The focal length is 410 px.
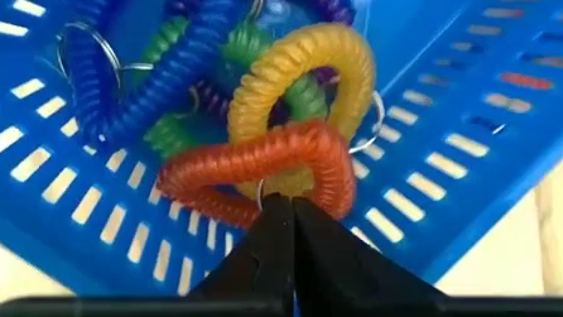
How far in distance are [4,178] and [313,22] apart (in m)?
0.09

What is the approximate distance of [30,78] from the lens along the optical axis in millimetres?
106

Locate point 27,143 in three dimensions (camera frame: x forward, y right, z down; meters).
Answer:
(0.094, -0.061, -0.004)

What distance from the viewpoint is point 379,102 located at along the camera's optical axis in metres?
0.14

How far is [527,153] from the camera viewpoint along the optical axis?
0.10 metres

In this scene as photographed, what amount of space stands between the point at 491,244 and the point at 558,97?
0.216ft

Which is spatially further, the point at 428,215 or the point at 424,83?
the point at 424,83

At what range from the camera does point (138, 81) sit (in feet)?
0.40

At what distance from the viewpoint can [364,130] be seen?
5.47 inches

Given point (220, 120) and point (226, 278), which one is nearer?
point (226, 278)

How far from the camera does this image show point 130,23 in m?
0.12

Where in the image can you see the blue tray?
(504, 67)

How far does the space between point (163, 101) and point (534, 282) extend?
0.14 m

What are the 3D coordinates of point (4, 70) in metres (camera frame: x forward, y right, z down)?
(0.100, -0.072, -0.023)

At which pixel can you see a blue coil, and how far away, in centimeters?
[186,59], 10.1 centimeters

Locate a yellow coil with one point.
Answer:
(303,76)

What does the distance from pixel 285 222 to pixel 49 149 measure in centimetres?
6.3

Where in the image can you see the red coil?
(258, 167)

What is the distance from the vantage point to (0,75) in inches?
3.85

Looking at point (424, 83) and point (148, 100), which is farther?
point (424, 83)

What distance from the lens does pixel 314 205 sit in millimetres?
100
